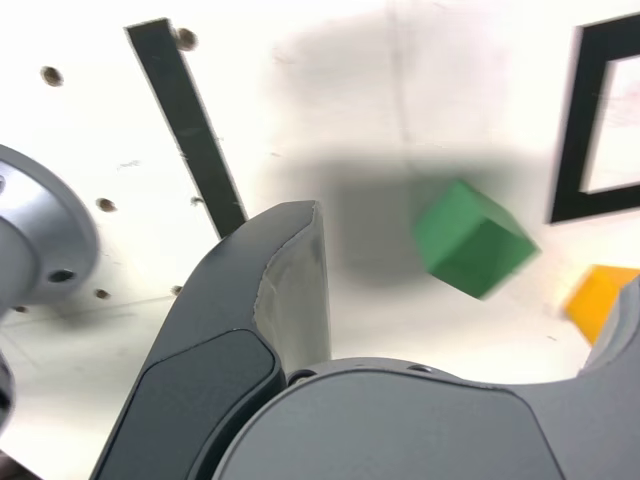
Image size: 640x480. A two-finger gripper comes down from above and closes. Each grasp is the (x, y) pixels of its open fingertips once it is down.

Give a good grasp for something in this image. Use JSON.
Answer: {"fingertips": [[404, 203], [534, 225]]}

